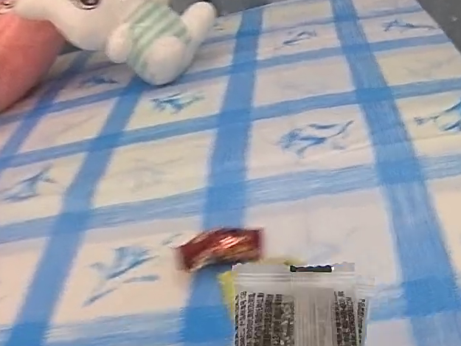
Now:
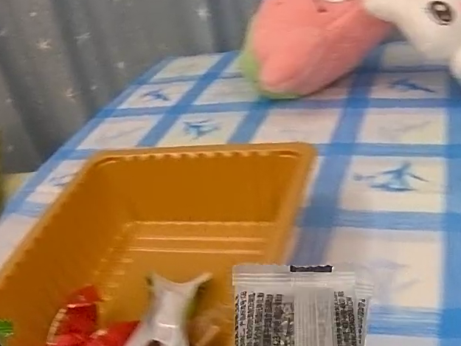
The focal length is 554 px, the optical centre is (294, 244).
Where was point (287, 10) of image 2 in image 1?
out of view
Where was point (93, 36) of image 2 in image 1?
out of view
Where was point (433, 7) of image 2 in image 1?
out of view
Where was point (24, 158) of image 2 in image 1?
out of view
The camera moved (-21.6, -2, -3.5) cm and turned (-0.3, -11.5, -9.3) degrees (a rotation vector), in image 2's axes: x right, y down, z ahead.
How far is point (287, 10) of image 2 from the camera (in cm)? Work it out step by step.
Match in image 1: out of view, so can't triangulate
Estimated depth ~ 60.5 cm
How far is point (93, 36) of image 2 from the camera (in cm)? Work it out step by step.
Match in image 1: out of view, so can't triangulate
Estimated depth ~ 94.6 cm
